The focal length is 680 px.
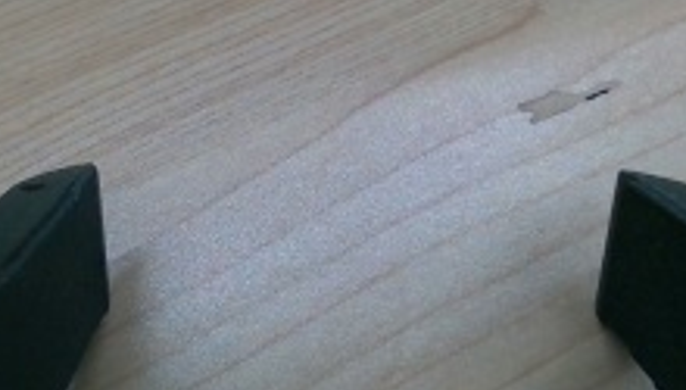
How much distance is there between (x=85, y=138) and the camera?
115 mm

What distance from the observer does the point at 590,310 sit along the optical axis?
0.11 m

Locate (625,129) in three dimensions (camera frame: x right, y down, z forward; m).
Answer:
(0.050, -0.012, 0.124)

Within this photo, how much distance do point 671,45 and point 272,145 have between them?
79mm

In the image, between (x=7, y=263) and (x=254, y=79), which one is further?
(x=254, y=79)

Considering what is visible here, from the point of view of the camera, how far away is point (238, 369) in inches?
3.96

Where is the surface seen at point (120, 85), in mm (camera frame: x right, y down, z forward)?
(-41, -20, 121)

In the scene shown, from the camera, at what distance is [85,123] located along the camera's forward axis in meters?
0.12

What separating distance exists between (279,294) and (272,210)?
0.047ft

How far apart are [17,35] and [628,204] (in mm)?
109

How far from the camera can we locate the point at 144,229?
0.358 feet

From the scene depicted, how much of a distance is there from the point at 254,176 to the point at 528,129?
4.9cm

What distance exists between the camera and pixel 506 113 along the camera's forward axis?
12.4cm

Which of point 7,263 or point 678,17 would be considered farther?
point 678,17

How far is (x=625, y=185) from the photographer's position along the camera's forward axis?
8.7 centimetres

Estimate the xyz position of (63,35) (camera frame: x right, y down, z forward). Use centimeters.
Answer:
(-5.4, -3.0, 12.5)

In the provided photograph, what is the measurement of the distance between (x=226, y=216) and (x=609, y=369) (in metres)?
0.06

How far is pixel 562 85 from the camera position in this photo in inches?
5.01

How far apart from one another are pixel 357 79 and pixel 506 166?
0.101ft

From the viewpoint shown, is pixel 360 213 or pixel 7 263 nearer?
pixel 7 263

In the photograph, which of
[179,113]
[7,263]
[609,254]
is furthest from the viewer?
[179,113]

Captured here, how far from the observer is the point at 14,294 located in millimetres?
65

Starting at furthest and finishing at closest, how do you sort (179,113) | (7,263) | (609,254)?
1. (179,113)
2. (609,254)
3. (7,263)
